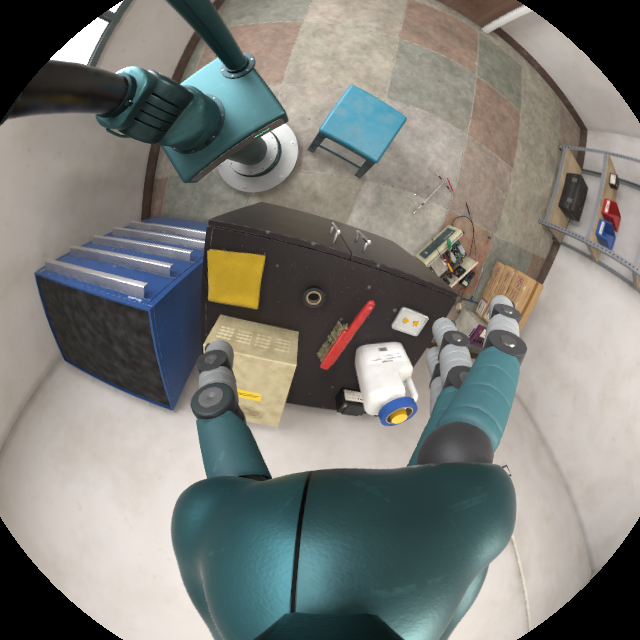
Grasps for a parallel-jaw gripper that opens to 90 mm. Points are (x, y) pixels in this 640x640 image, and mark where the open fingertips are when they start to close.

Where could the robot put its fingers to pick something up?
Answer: [[298, 295], [327, 294]]

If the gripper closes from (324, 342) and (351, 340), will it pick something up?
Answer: Yes

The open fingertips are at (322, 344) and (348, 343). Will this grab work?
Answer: Yes

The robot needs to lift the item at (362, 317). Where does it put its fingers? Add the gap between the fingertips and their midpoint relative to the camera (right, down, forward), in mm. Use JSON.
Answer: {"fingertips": [[330, 334], [350, 343]], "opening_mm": 73, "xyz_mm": [63, 58, 687]}

